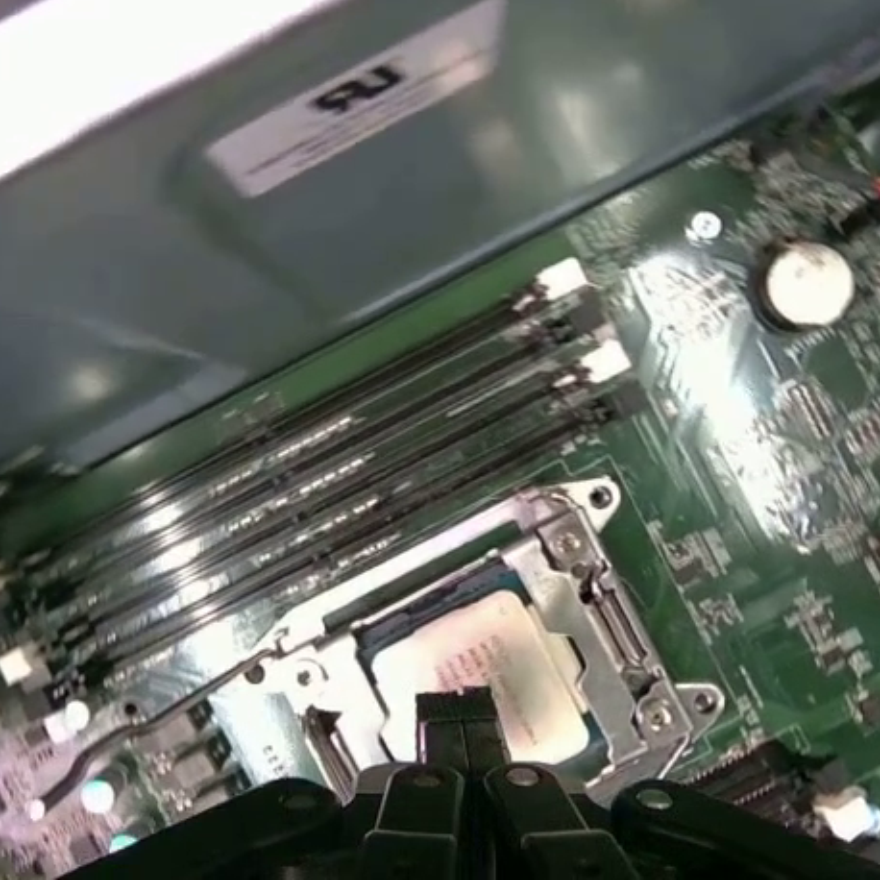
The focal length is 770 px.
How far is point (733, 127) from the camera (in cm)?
18.0
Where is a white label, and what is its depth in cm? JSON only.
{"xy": [440, 62], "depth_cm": 7.5}
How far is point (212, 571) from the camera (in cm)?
18.5
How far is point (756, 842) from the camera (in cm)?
9.6
